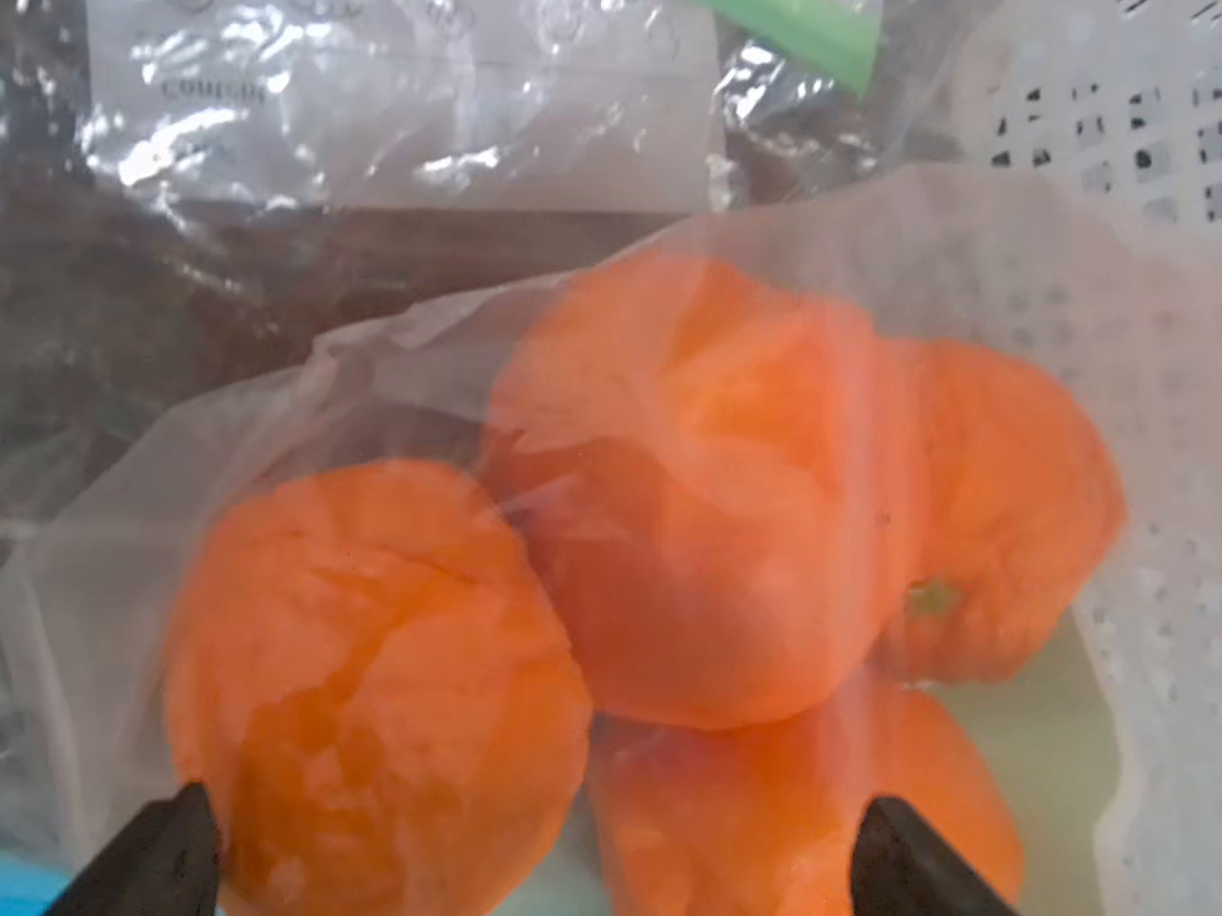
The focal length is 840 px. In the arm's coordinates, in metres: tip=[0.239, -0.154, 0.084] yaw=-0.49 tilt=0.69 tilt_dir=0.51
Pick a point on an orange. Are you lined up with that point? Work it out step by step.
Orange: at (376, 699)
Where the gripper would land, going straight down: (485, 808)
Error right in the image ≈ -0.014 m
Error up in the image ≈ 0.014 m
Image right, in the arm's axes = (cos(yaw), sin(yaw)) = (cos(-0.49), sin(-0.49)) = (0.882, -0.471)
Image up, in the arm's axes = (-sin(yaw), cos(yaw)) = (0.471, 0.882)
Move = error right × image right + error up × image up = -0.014 × (0.882, -0.471) + 0.014 × (0.471, 0.882) = (-0.006, 0.019) m
Goal = tip + move = (0.239, -0.154) + (-0.006, 0.019) = (0.233, -0.135) m
Distance to move = √((-0.006)² + 0.019²) = 0.01992 m
Lined up (within 0.02 m)? 0.01992 < 0.02, so yes
